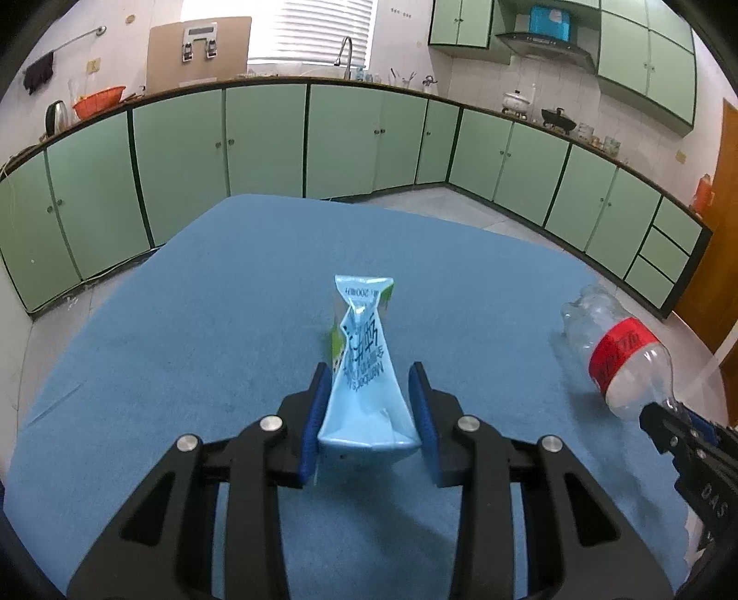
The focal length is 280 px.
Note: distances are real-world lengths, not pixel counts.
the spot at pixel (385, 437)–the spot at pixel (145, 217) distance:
1399 mm.
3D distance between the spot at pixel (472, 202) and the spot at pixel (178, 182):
2002 mm.
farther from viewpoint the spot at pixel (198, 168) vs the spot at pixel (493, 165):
The spot at pixel (493, 165).
